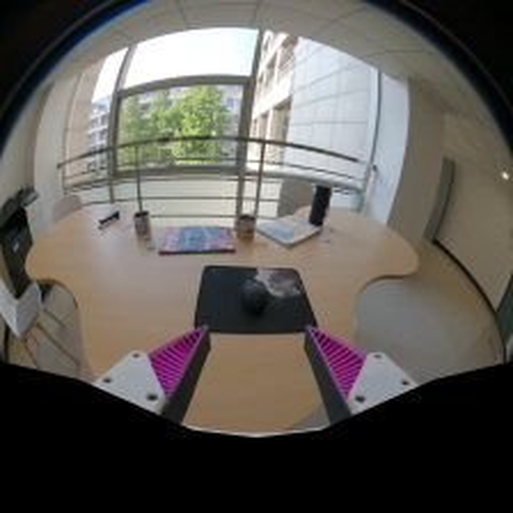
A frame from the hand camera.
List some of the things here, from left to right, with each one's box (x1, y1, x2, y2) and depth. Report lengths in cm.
- mug: [133, 211, 151, 236], 70.2 cm
- red and blue magazine: [158, 227, 236, 254], 72.8 cm
- black mouse pad: [195, 266, 316, 334], 47.9 cm
- mug: [236, 215, 254, 238], 75.2 cm
- black computer mouse: [240, 279, 268, 311], 48.3 cm
- open book: [256, 215, 323, 245], 88.8 cm
- white chair: [277, 179, 314, 218], 167.3 cm
- black cylindrical bottle: [309, 186, 332, 227], 92.6 cm

